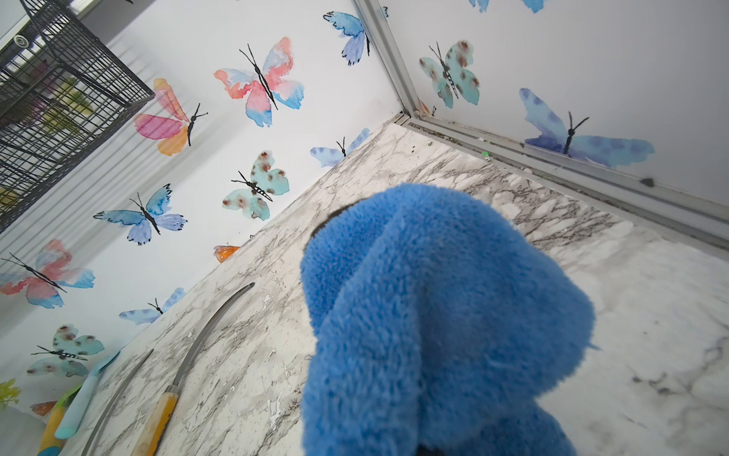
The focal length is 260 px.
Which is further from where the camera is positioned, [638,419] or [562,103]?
[562,103]

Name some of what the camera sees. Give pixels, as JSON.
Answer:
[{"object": "fluffy blue rag", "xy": [434, 315]}]

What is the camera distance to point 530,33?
25.4 centimetres

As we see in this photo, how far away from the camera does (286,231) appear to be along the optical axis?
483mm

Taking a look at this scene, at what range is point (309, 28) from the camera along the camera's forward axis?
0.465m

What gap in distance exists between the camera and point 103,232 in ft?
1.628

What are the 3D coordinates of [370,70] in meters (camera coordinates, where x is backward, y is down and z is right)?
(-0.528, -0.302, 0.008)

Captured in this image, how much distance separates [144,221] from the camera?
20.14 inches

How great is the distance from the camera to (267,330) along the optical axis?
336 mm

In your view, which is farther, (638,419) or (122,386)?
(122,386)

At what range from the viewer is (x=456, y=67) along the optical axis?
0.381m

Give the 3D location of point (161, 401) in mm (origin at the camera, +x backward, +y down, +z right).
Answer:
(-331, 212, -267)

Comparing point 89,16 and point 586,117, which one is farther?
point 89,16

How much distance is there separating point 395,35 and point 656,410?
1.796 feet

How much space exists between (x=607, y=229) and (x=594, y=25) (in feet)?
0.505

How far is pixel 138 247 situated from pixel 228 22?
1.462 feet

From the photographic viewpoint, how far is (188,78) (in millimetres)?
441

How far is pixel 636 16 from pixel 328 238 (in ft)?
0.883
